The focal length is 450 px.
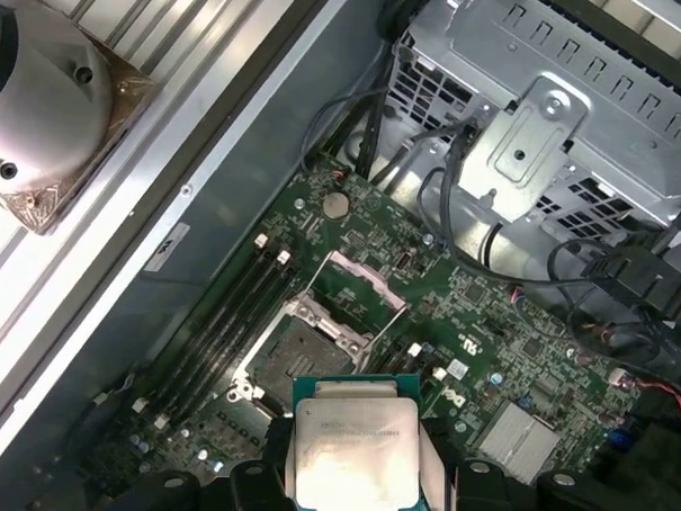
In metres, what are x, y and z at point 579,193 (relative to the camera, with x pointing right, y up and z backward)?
(0.155, 0.040, -0.292)

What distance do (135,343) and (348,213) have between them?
6.85 inches

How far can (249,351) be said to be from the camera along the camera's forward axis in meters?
0.33

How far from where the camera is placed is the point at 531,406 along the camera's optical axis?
0.33 m

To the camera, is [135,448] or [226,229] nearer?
[226,229]

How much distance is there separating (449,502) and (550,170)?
0.21 metres

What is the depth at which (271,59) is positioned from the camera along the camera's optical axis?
19.6 centimetres

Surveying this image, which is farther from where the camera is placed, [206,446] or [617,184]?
[206,446]

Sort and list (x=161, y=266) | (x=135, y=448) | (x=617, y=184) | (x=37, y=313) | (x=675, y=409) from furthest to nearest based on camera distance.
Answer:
(x=37, y=313) > (x=135, y=448) > (x=675, y=409) > (x=617, y=184) > (x=161, y=266)

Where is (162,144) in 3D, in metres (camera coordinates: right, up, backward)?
(-0.149, 0.093, -0.371)

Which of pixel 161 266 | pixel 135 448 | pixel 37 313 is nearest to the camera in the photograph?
pixel 161 266

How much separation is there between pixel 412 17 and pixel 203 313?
0.25 meters

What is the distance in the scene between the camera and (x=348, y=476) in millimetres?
153

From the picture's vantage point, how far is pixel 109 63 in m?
0.37

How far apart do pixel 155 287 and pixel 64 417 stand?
0.10 metres

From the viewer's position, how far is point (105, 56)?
0.37 metres

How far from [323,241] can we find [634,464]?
0.26 metres

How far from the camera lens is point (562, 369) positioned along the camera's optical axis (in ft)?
1.09

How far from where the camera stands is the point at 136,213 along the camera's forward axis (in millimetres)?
189

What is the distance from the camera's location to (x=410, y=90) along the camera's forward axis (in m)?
0.32

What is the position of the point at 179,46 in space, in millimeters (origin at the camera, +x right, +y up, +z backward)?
(-137, 178, -380)

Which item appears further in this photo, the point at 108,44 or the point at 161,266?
the point at 108,44

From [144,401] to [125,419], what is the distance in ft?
0.10
